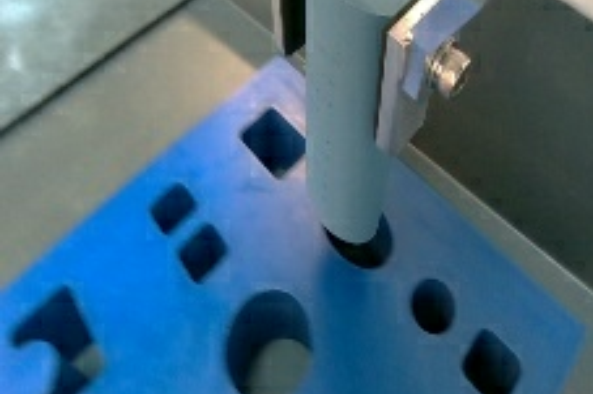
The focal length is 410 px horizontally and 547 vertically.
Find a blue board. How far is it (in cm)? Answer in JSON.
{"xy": [129, 348], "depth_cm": 20.0}
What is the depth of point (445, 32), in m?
0.10
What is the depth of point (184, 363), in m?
0.20
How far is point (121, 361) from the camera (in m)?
0.20
